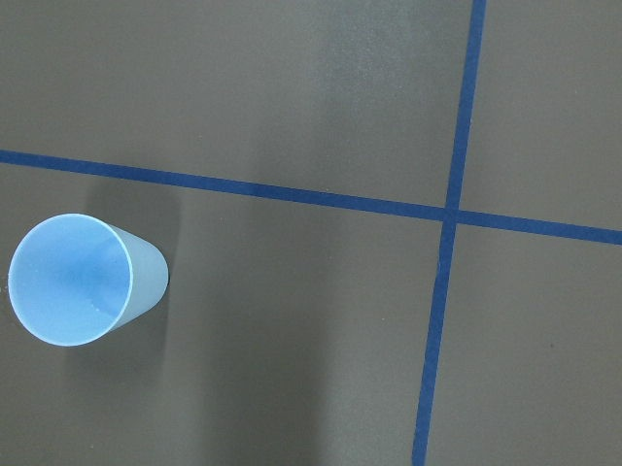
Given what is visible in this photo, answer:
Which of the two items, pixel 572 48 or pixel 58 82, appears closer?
pixel 572 48

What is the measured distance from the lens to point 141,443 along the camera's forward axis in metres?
0.340

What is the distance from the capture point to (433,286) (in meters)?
0.332

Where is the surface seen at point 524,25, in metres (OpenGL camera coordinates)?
(0.160, 0.154, -0.335)

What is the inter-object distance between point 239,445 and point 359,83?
28.7 cm

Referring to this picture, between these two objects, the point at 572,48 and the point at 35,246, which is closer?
the point at 35,246

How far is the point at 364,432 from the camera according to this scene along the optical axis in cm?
33.0

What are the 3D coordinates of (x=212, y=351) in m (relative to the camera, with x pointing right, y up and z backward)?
(-0.075, -0.092, -0.340)

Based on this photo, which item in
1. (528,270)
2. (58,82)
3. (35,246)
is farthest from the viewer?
(58,82)

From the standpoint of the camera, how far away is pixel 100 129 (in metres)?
0.352

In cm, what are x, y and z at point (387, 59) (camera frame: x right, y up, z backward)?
(5.8, 13.0, -34.0)

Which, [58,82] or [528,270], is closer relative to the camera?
[528,270]

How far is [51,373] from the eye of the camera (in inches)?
13.64

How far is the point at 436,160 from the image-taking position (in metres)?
0.335

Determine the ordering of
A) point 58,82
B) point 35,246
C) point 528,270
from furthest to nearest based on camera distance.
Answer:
point 58,82
point 528,270
point 35,246

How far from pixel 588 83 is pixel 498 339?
0.200m

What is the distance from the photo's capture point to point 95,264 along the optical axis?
336 mm

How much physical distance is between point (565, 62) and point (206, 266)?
12.17 inches

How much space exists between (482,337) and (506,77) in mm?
194

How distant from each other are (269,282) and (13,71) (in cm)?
26.8

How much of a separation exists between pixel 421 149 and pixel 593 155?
0.125m

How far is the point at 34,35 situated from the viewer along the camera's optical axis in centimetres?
35.9

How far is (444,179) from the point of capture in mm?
334
